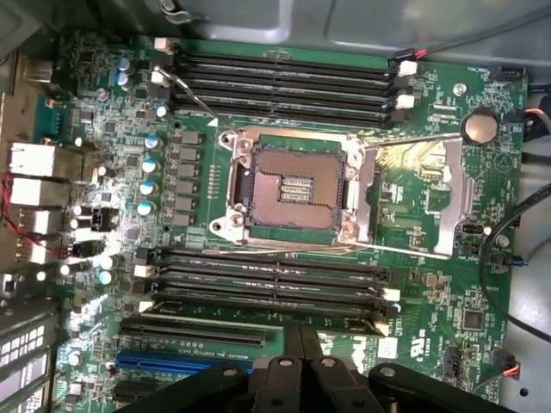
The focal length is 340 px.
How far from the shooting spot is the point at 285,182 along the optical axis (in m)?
0.216

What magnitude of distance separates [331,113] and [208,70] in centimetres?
8.3

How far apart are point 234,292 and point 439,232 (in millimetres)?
123

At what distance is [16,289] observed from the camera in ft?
0.641

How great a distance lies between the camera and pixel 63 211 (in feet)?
0.706

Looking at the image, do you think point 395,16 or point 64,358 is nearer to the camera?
point 395,16

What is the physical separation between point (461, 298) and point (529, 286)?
0.046m

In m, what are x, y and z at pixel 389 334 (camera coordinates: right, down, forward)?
(0.073, 0.079, 0.215)

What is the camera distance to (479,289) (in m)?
0.215

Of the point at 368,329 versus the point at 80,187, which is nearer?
the point at 368,329

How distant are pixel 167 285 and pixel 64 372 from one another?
3.55 inches

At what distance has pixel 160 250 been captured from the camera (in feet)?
0.685

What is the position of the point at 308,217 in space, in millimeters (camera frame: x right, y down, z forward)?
(21, 4, 215)

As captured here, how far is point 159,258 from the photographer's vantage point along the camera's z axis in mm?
211

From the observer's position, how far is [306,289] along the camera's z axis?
215mm

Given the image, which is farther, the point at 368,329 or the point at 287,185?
the point at 287,185

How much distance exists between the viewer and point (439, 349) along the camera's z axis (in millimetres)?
215
